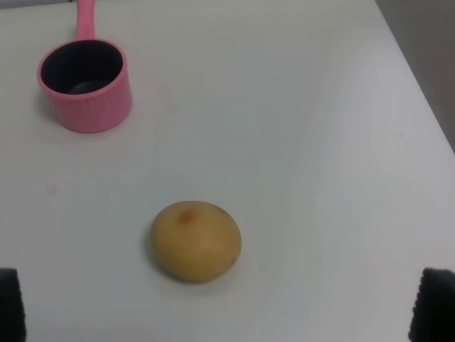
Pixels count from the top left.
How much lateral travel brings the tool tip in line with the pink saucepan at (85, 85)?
Close to 126 mm left.
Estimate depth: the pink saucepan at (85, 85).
523 mm or so.
